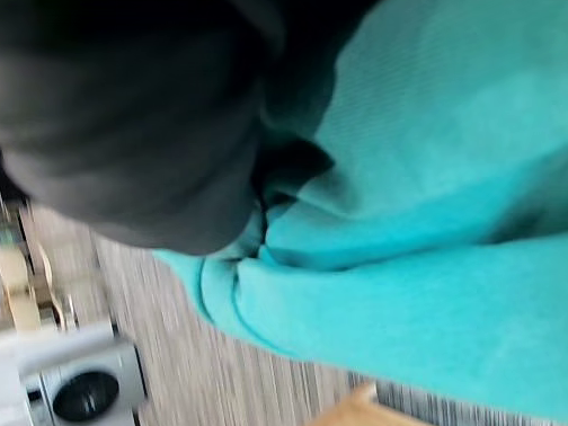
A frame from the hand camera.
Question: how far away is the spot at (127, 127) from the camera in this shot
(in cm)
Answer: about 6 centimetres

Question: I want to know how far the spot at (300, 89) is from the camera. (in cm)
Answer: about 9 centimetres

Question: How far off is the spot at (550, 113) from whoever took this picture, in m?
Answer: about 0.07 metres

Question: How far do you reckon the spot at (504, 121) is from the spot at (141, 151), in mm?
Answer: about 72 millimetres

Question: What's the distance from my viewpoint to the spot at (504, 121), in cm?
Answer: about 7 centimetres

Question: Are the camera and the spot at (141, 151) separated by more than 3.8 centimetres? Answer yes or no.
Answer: yes

